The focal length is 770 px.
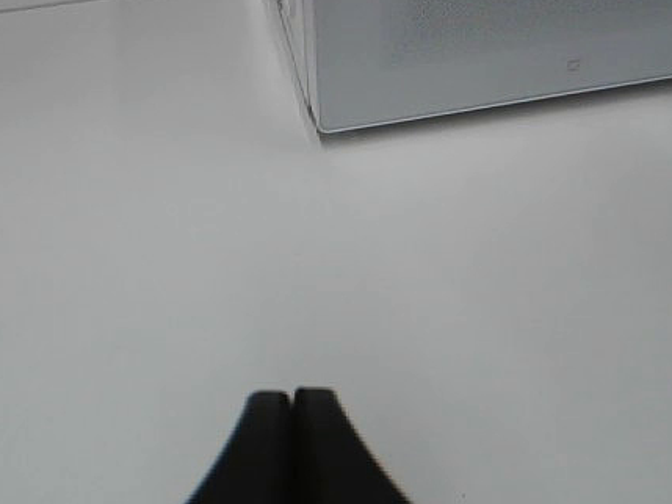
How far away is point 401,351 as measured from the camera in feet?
1.397

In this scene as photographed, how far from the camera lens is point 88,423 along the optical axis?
0.401 meters

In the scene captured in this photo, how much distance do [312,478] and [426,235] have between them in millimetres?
400

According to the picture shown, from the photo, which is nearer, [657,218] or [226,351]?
[226,351]

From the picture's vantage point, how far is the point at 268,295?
45.6cm

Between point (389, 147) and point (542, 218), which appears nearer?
point (542, 218)

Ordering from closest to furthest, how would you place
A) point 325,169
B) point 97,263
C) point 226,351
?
point 226,351 → point 97,263 → point 325,169

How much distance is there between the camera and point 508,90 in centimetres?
53.7

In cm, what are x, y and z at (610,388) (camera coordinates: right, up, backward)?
(13.9, -7.0, -40.7)

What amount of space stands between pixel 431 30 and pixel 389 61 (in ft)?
0.106

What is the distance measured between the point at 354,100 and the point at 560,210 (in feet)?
0.486

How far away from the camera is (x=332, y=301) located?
0.451m

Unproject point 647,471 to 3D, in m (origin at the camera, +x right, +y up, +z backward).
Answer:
(0.146, -0.103, -0.377)

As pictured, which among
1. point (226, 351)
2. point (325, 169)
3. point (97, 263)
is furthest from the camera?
point (325, 169)

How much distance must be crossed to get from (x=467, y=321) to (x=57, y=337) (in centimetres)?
23.5

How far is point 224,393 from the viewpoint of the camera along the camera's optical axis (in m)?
0.411

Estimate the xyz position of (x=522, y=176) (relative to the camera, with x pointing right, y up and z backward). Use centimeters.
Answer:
(12.2, 5.0, -51.6)

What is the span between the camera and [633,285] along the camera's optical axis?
451 millimetres

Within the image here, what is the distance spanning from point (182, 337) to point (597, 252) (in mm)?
248

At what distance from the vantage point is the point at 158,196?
0.520 m

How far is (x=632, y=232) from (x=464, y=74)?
0.480 feet

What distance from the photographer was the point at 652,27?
521 mm

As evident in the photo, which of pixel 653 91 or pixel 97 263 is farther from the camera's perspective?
pixel 653 91
